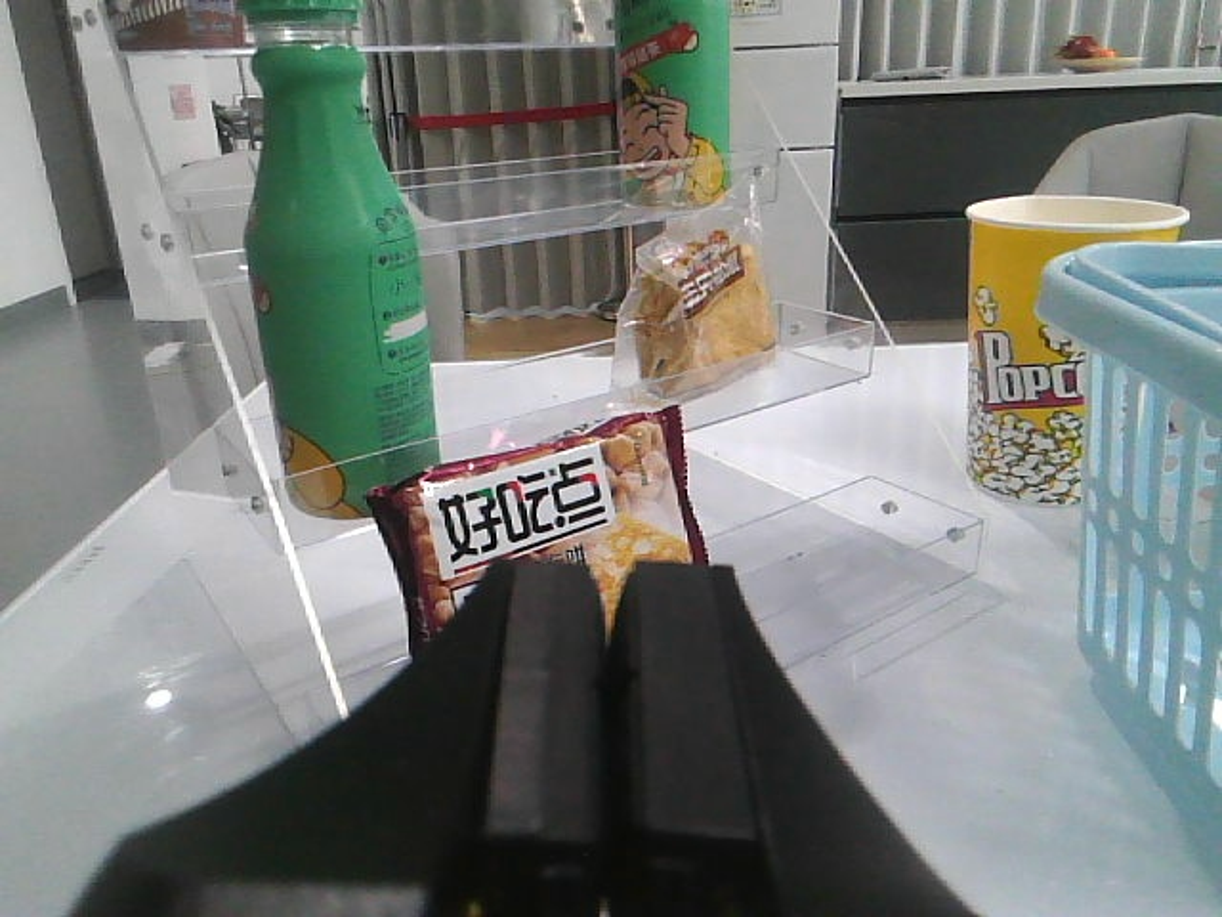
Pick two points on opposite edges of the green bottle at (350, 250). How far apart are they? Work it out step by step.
True size ≈ 6.3 cm
Edges: (248, 266), (414, 241)
Size in the image = √((414 − 248)² + (266 − 241)²) = 168 px
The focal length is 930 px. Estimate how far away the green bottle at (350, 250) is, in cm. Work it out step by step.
Depth = focal length × true size / size in the image = 930 × 6.3 / 168 = 34.9 cm
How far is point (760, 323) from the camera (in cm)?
51.5
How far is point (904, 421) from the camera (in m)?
0.744
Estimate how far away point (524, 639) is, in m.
0.096
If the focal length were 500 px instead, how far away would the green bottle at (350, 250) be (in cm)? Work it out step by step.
Depth = focal length × true size / size in the image = 500 × 6.3 / 168 = 18.8 cm
